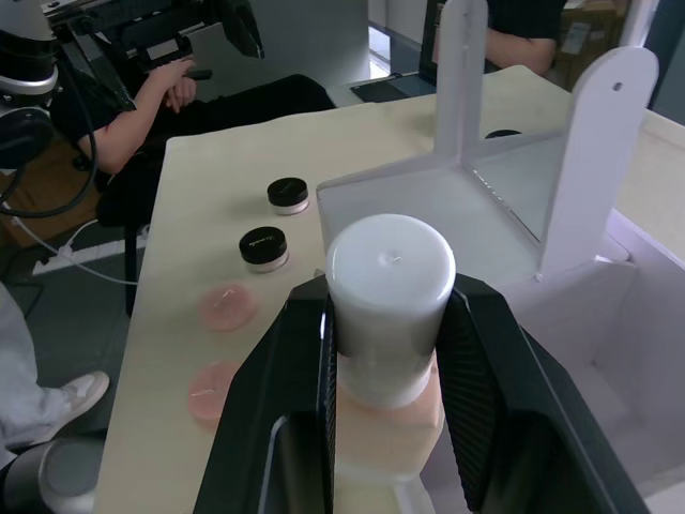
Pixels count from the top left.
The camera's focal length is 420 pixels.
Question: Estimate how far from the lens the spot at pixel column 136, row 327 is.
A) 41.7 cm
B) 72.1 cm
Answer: A

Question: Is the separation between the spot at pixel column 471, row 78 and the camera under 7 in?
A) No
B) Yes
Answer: A

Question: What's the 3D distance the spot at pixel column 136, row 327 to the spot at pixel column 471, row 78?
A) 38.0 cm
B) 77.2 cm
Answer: A

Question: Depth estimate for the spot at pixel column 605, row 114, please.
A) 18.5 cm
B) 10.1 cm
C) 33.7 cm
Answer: A

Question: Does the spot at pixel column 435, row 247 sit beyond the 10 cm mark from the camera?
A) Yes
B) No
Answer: B

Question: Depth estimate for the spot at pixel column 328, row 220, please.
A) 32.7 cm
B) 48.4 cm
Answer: A

